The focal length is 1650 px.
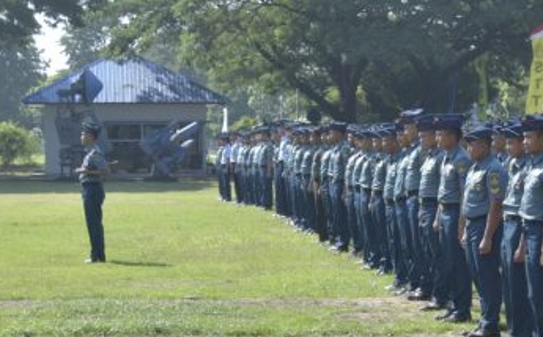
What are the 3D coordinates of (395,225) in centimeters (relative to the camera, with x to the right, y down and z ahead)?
(138, 64, 1822)

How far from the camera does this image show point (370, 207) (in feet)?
68.4

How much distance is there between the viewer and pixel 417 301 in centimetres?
1702

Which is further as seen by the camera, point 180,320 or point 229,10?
point 229,10

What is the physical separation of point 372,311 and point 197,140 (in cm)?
4582

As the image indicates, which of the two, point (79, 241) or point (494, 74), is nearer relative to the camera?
point (79, 241)

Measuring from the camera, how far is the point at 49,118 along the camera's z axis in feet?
209

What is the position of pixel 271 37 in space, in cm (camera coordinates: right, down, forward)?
(0, -442, 5540)

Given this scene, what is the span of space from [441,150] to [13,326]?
434cm

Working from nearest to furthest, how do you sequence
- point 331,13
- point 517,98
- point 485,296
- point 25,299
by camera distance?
point 485,296, point 25,299, point 331,13, point 517,98

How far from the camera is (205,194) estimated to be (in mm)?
46762

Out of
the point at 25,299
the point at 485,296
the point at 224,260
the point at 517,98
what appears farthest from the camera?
the point at 517,98

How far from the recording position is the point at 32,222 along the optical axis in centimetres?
3187

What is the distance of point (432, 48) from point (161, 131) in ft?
45.2

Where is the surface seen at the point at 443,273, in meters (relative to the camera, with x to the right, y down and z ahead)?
(1.66, 1.01, 15.86)

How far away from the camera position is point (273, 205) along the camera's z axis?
35976mm

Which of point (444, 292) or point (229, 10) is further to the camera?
point (229, 10)

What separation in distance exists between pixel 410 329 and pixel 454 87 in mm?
41074

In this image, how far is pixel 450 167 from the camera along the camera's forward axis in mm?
15180

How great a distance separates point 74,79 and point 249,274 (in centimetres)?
4442

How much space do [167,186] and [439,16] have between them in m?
10.4

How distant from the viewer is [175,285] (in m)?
18.7

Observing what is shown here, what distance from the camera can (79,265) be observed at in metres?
21.7
